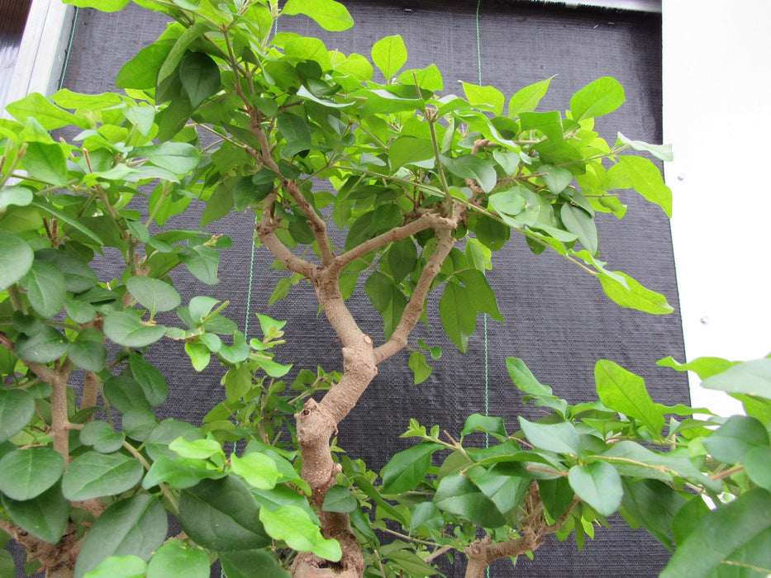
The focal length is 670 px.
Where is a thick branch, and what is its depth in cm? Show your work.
Location: (417, 299)
Opposite edges: (379, 362), (450, 231)
Size in the image = √((450 − 379)² + (362 − 231)²) = 149 px
True size ≈ 9.6 cm
Distance from the camera = focal length × true size / size in the image = 670 × 9.6 / 149 = 43.2 cm
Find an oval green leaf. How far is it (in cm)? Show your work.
Location: (221, 516)
Opposite edges: (181, 494), (269, 541)
Size in the image = √((269 − 181)² + (541 − 494)²) = 100 px
True size ≈ 4.4 cm
Distance from the camera = focal length × true size / size in the image = 670 × 4.4 / 100 = 29.5 cm
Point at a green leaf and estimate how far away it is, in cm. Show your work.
Location: (655, 465)
Opposite edges: (587, 458), (721, 483)
Size in the image = √((721 − 587)² + (483 − 458)²) = 136 px
True size ≈ 6.0 cm
Distance from the camera = focal length × true size / size in the image = 670 × 6.0 / 136 = 29.6 cm
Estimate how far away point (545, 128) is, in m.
0.380
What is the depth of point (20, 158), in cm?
28.7
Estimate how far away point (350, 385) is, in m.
0.410
